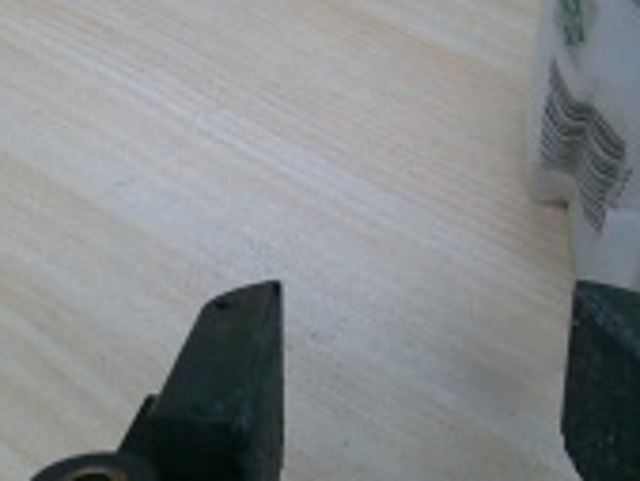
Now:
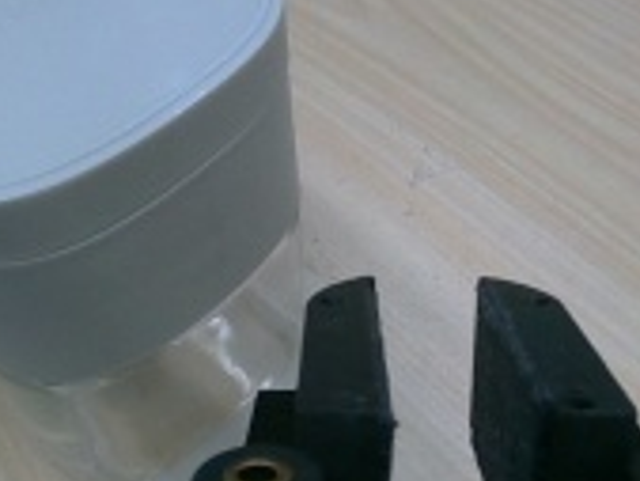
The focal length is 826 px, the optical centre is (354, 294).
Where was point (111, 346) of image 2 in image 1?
out of view
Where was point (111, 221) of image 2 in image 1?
out of view
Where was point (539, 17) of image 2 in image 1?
out of view
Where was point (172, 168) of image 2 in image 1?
out of view
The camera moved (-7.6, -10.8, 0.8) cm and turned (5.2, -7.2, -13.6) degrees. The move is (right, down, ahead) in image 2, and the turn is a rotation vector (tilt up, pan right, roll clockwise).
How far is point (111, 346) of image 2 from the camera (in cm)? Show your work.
Match in image 1: out of view, so can't triangulate
Depth by eye: about 14.0 cm
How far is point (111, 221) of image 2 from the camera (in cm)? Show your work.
Match in image 1: out of view, so can't triangulate
Depth by eye: about 11.9 cm
